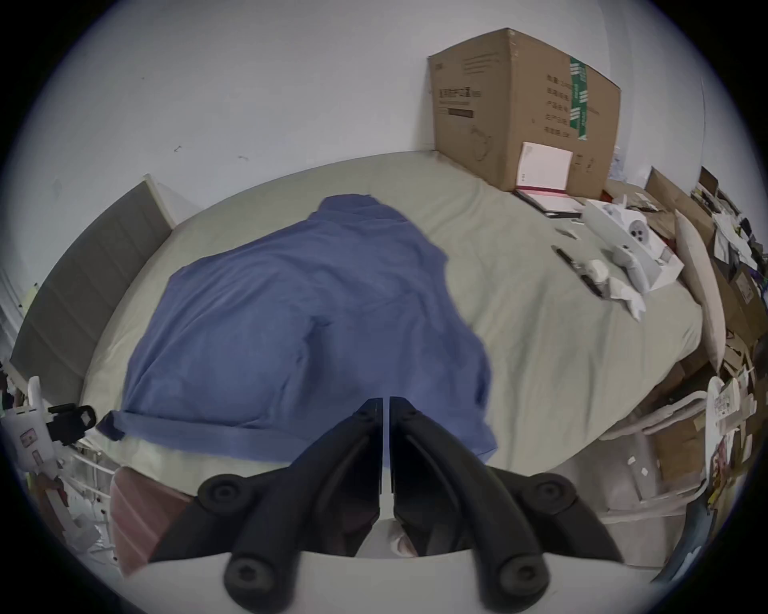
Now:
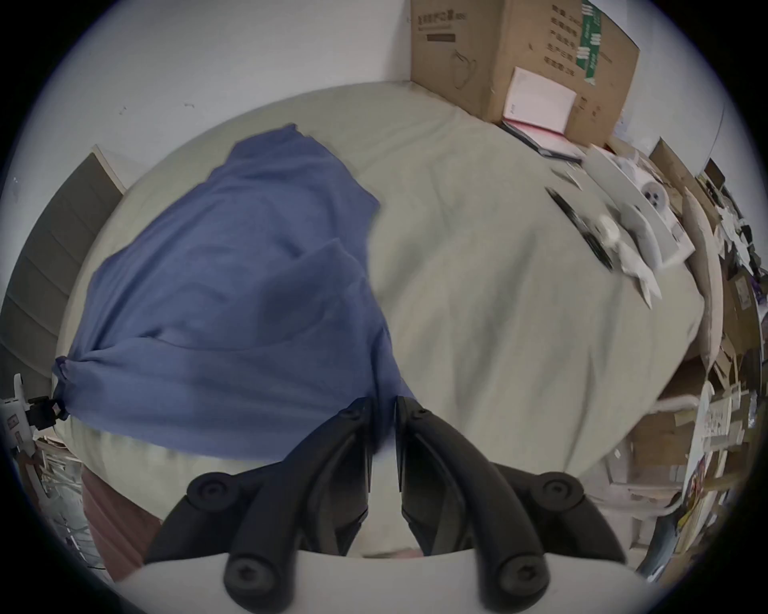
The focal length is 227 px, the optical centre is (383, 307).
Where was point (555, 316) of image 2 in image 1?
[562, 331]
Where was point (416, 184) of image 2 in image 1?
[464, 252]
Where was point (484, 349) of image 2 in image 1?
[520, 351]
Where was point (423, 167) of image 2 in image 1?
[466, 238]
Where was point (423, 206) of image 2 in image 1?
[472, 268]
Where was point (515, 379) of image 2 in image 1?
[541, 368]
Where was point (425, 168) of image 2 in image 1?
[468, 239]
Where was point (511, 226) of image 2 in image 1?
[529, 277]
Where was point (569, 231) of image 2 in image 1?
[569, 275]
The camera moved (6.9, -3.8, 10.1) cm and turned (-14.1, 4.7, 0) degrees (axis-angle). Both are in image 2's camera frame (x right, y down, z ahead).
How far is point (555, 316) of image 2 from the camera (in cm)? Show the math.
Same point in image 1: (562, 331)
Lens distortion: too large to triangulate
Depth by eye ≈ 15.8 cm
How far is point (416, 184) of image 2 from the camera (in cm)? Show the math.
Same point in image 1: (464, 252)
Lens distortion: too large to triangulate
Depth by eye ≈ 23.4 cm
